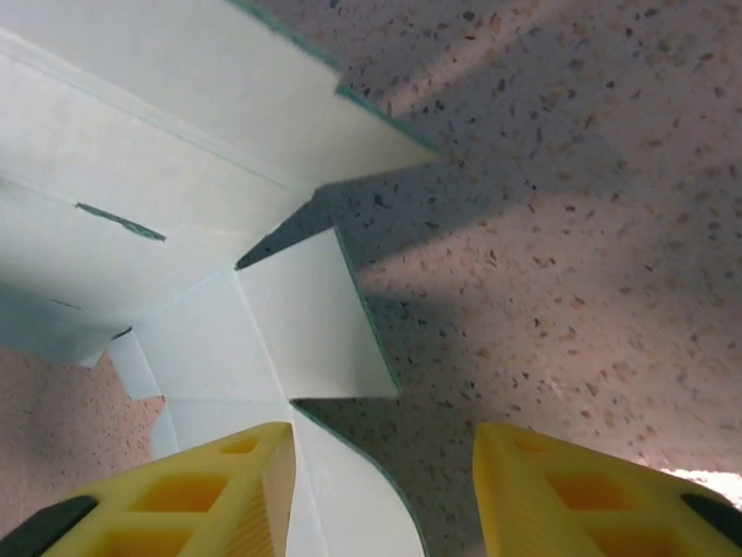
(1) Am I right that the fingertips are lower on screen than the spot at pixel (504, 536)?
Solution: no
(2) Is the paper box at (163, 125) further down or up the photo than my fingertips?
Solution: up
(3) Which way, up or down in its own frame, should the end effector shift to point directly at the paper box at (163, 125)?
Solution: up
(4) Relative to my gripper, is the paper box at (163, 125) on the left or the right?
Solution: left
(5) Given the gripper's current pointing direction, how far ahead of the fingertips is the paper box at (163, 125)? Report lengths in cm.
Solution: 1.2 centimeters
